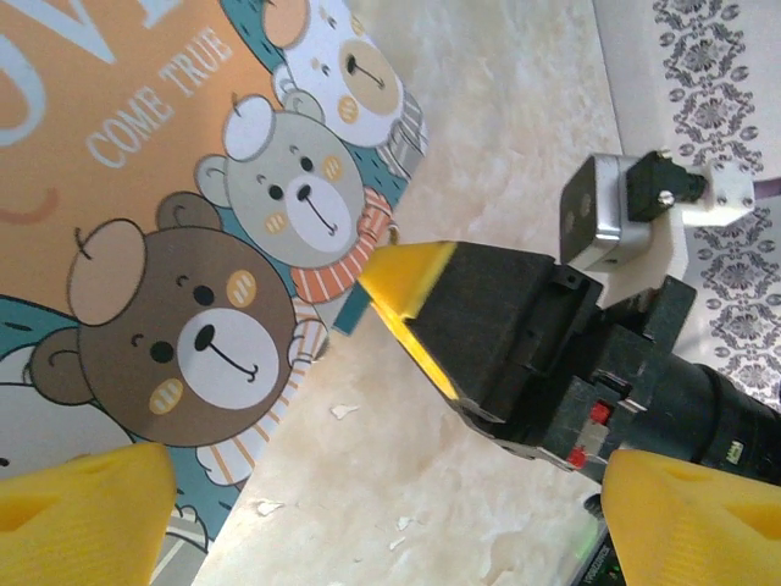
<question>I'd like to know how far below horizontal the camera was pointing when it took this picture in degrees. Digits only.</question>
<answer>46</answer>
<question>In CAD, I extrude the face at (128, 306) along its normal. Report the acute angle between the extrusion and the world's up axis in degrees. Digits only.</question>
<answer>2</answer>
